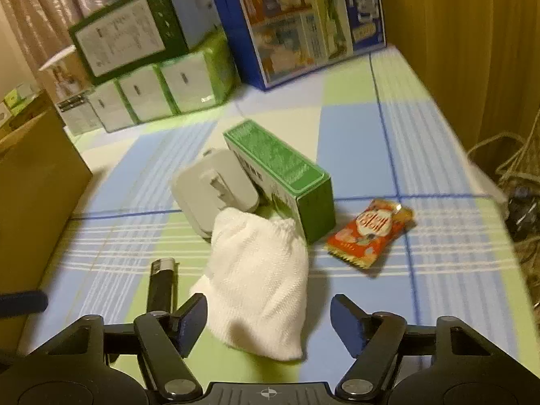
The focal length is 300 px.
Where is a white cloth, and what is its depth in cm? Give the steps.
Pixel: (252, 284)
Opposite edges: (241, 349), (265, 219)
Span in the image = sqrt((265 - 241)**2 + (349 - 219)**2) = 132 px
True span ~ 8.5 cm
Depth = focal length * true span / span in the image = 300 * 8.5 / 132 = 19.3 cm
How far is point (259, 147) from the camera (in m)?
0.242
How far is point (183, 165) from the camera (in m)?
0.359
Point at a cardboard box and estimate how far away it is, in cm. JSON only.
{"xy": [299, 10], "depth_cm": 37.2}
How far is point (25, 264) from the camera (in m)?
0.262
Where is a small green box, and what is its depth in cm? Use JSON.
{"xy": [294, 183], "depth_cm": 20.7}
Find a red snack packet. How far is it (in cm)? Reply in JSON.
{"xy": [364, 238], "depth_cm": 21.2}
